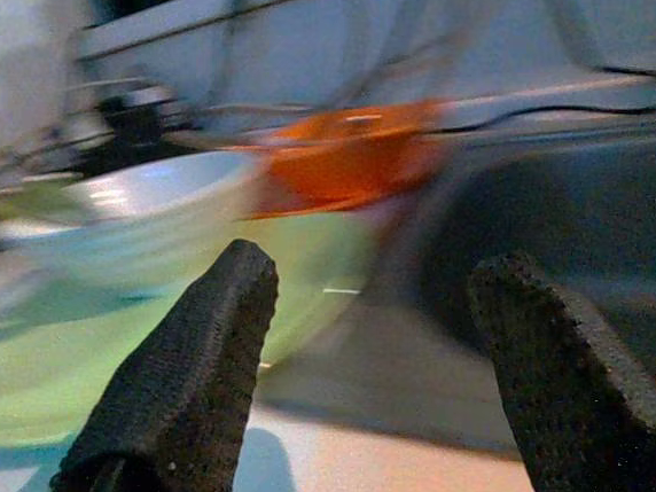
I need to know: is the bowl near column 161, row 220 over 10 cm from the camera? yep
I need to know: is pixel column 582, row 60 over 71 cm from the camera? nope
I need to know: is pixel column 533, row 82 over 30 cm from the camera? yep
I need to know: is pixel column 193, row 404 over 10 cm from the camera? nope
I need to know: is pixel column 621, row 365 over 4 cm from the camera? yep
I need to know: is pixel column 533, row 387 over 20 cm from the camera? nope
